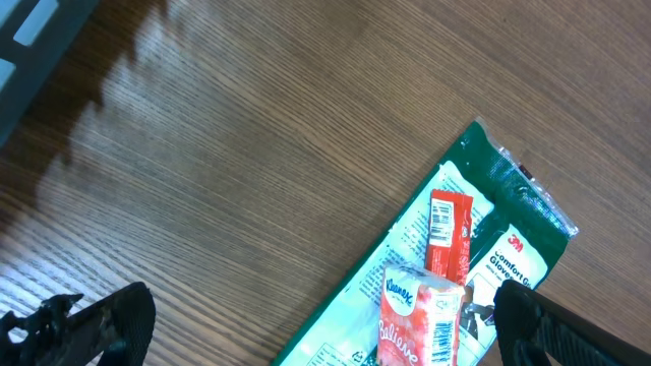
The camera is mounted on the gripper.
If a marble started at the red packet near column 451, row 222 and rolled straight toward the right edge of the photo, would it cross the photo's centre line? no
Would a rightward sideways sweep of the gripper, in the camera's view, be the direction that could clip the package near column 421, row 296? yes
